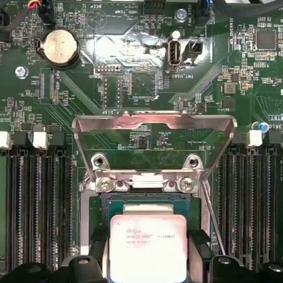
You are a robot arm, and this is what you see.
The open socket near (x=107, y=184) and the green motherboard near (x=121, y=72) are 67 mm apart.
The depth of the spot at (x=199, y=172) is 161 mm.
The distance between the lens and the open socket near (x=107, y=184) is 154 mm.
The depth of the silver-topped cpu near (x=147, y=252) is 146 mm.
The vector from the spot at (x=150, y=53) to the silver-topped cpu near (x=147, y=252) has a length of 113 mm.
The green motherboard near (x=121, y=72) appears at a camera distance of 160 mm.
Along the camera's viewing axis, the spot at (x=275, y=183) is 159 mm out.
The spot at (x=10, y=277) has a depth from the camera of 93 mm.
